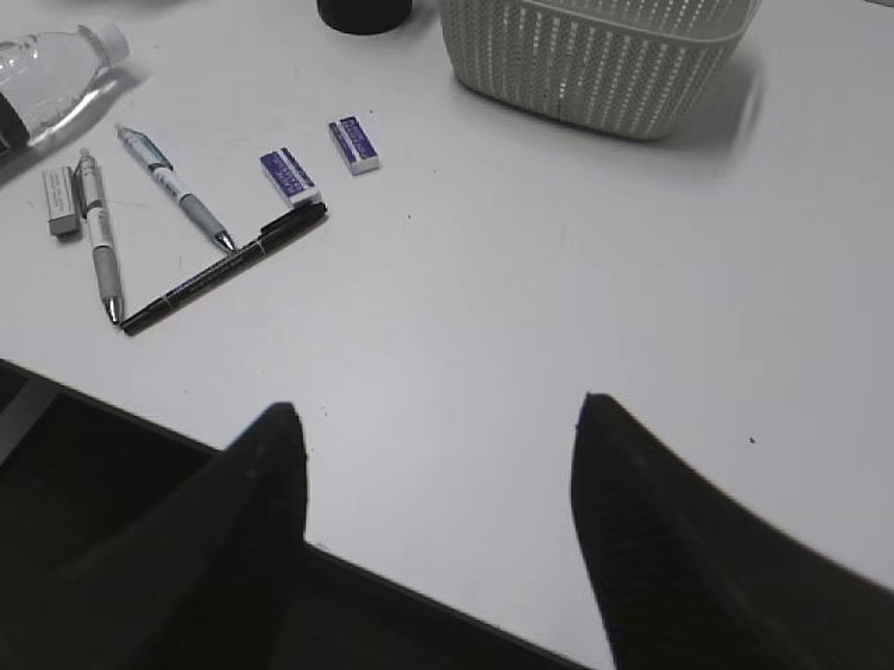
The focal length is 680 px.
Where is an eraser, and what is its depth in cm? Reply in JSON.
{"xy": [352, 143], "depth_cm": 46.0}
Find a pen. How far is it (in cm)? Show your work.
Location: (277, 233)
Edge pixels: (125, 329), (322, 205)
Apparent size = √((322 − 125)² + (329 − 205)²) = 233 px
Real size ≈ 13.5 cm
Depth = focal length × real size ÷ apparent size = 680 × 13.5 ÷ 233 = 39.4 cm
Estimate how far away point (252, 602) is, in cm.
9.0
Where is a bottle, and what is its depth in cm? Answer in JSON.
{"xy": [48, 69], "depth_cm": 47.4}
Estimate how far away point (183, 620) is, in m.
0.066
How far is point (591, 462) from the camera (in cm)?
10.8
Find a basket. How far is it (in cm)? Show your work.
Location: (609, 66)
Edge pixels: (454, 69), (717, 69)
Apparent size = 717 − 454 = 263 px
Real size ≈ 17.7 cm
Depth = focal length × real size ÷ apparent size = 680 × 17.7 ÷ 263 = 45.8 cm
